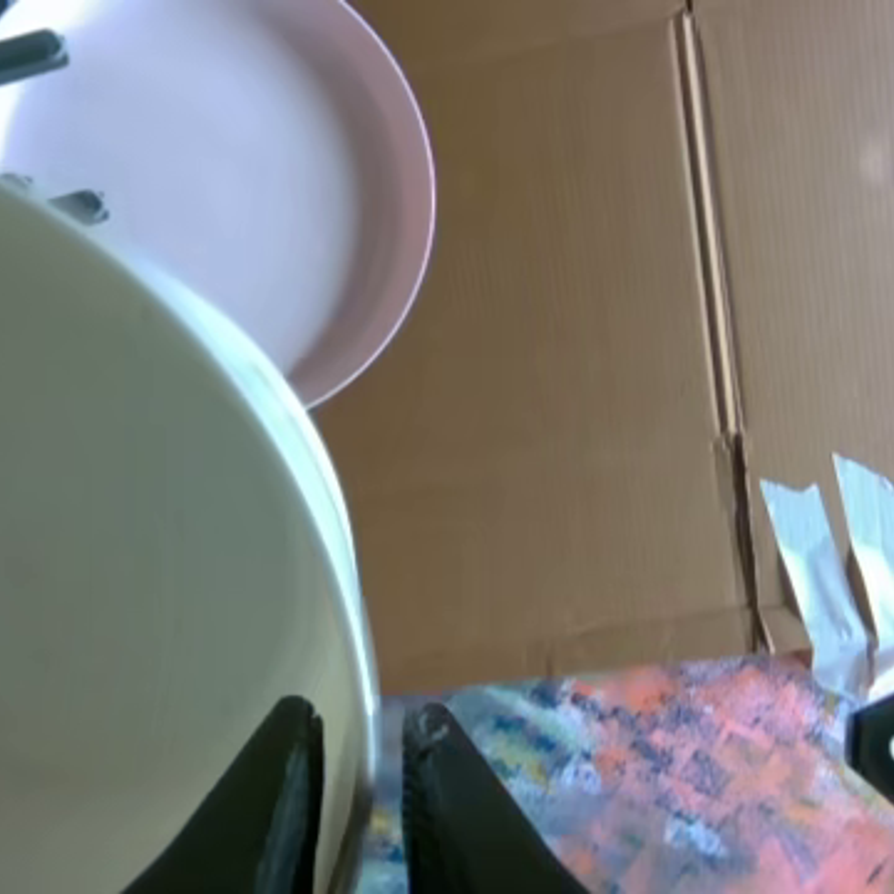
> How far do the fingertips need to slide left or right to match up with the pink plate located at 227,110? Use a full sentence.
The left/right displacement of the pink plate located at 227,110 relative to the tool tip is 5.6 cm left.
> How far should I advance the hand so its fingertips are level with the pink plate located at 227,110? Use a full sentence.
The forward distance from the fingertips along the tool axis to the pink plate located at 227,110 is 28.2 cm.
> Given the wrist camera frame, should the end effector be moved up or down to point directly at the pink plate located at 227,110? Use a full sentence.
To be aimed dead at the pink plate located at 227,110, I should move in my camera view up.
